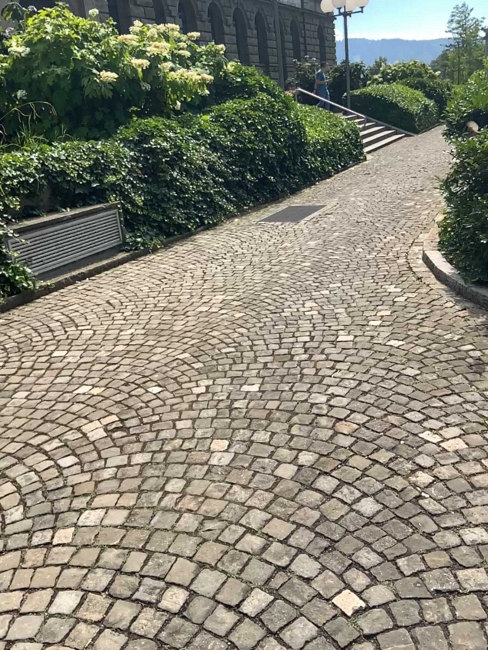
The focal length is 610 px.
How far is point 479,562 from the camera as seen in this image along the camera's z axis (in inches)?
76.3

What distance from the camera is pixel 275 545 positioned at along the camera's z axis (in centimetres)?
211

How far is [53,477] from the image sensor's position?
8.74 feet

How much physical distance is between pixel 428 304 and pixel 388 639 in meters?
2.94

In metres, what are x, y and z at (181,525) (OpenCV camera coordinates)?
(-0.23, 0.74, 2.27)

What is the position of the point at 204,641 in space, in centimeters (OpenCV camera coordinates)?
(-11, 92, 179)

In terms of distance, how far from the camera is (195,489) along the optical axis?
248 cm

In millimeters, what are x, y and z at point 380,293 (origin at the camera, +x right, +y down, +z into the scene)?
(1053, -246, 4654)

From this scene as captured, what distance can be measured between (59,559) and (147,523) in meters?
0.33

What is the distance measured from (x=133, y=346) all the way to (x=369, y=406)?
185 cm

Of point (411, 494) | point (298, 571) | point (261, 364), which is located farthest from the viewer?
point (261, 364)

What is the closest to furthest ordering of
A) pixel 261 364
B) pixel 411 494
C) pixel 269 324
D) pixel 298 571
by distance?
pixel 298 571, pixel 411 494, pixel 261 364, pixel 269 324

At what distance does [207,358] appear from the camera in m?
3.81

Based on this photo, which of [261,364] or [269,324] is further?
[269,324]

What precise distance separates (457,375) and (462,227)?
1765 millimetres

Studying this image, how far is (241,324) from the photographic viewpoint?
14.4 ft

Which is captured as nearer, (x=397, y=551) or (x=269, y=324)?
(x=397, y=551)

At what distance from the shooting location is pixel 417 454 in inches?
100

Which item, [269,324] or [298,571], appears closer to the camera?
[298,571]

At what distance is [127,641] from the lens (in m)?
1.81

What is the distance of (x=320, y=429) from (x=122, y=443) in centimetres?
94

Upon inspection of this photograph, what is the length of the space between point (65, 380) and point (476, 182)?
3.34 m

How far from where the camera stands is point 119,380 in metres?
3.61
